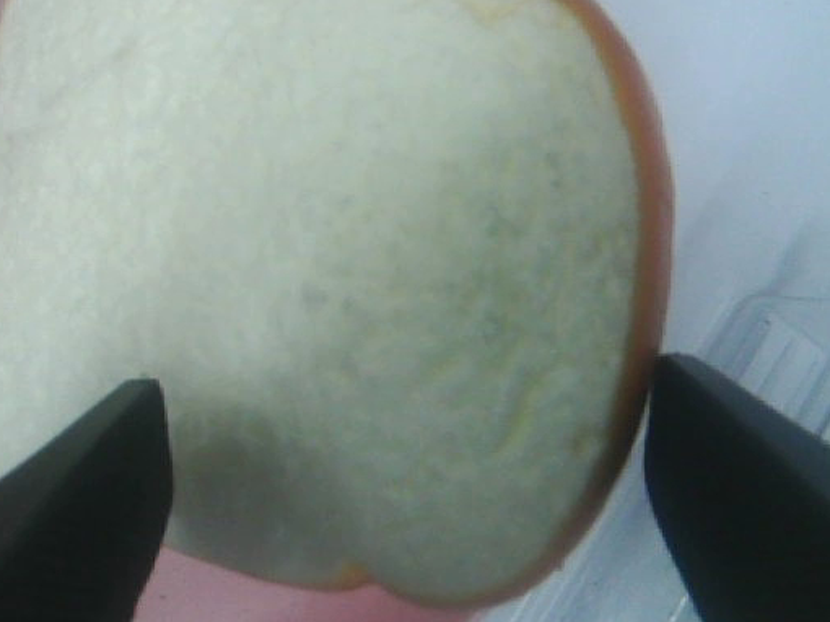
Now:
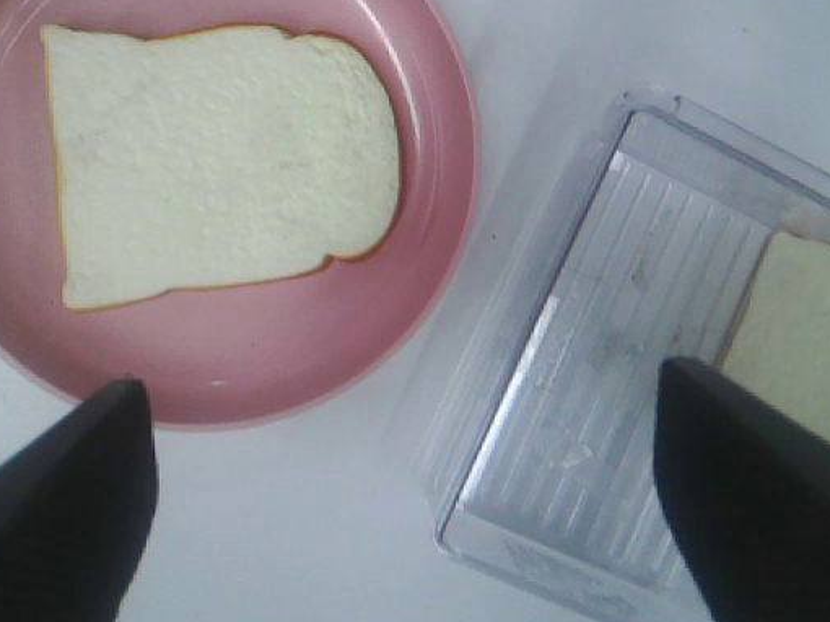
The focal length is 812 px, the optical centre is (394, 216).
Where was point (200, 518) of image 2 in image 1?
out of view
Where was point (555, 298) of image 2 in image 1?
hidden
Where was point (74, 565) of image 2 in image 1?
on the gripper
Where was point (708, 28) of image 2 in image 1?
out of view
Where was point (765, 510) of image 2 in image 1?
on the gripper
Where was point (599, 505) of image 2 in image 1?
out of view
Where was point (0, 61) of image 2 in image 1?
out of view
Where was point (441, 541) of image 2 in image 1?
out of view
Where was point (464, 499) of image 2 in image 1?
out of view
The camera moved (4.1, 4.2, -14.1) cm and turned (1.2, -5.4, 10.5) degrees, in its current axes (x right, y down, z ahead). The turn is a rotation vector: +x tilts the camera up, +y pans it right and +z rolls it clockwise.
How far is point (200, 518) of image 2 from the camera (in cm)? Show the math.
In image 1: out of view, so can't triangulate
Depth by eye ≈ 32.7 cm
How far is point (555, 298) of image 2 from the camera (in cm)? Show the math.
In image 1: hidden, so can't triangulate
Depth by eye ≈ 35.5 cm
